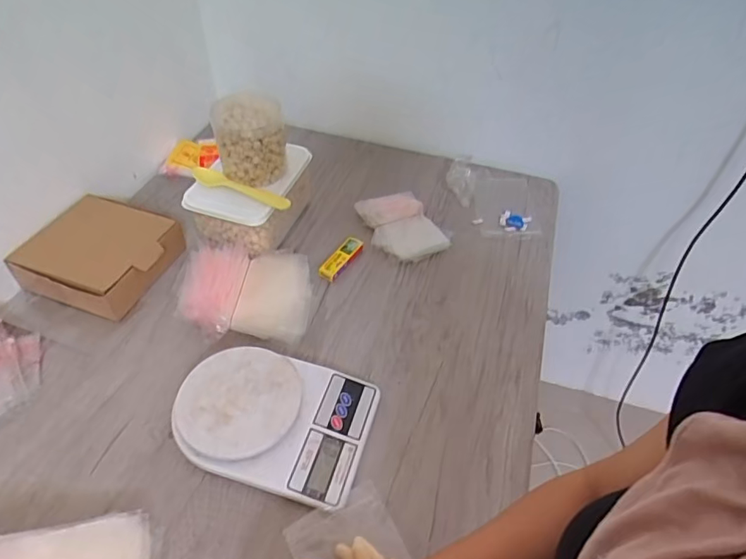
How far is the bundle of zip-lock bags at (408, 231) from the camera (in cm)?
79.7
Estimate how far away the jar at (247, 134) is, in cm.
70.9
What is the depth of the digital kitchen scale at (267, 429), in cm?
56.0
